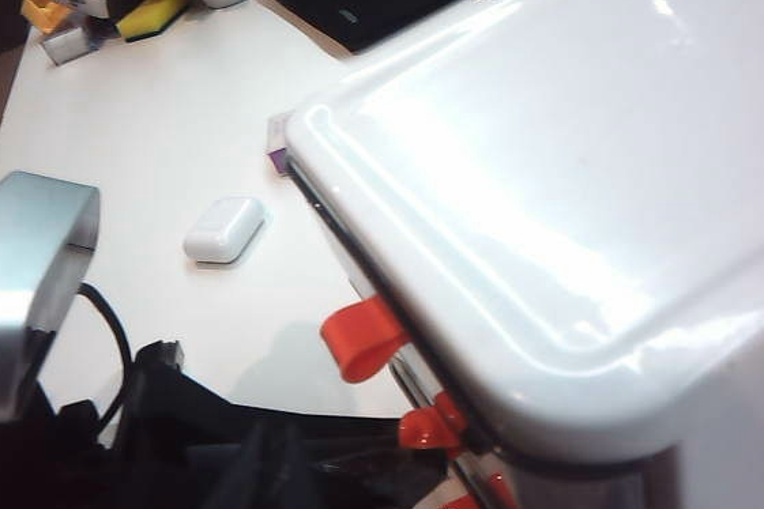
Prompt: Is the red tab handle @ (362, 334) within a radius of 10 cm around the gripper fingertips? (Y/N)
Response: Y.

